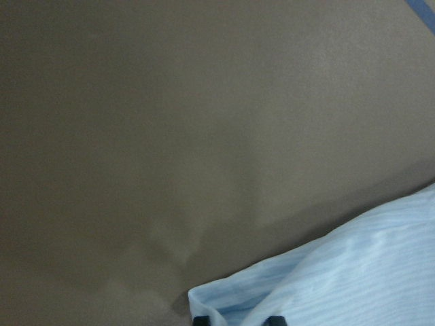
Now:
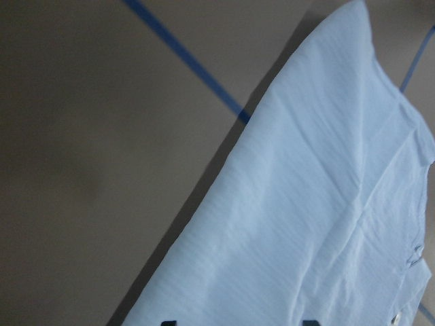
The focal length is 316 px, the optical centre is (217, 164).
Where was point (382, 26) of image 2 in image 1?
out of view
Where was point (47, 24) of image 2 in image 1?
out of view
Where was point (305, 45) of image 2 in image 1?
out of view
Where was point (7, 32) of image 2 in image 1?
out of view
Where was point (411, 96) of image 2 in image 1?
out of view
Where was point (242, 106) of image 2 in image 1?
out of view
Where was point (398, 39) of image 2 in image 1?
out of view
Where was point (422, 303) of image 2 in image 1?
out of view
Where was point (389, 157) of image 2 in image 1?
out of view
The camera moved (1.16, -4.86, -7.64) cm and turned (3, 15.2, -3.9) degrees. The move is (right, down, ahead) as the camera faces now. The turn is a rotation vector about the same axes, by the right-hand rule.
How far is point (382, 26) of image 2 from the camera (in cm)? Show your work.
Same point in image 1: out of view, so can't triangulate
Depth by eye ≈ 38.5 cm
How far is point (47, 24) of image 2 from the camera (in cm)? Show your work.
Same point in image 1: out of view, so can't triangulate
Depth by eye ≈ 19.5 cm
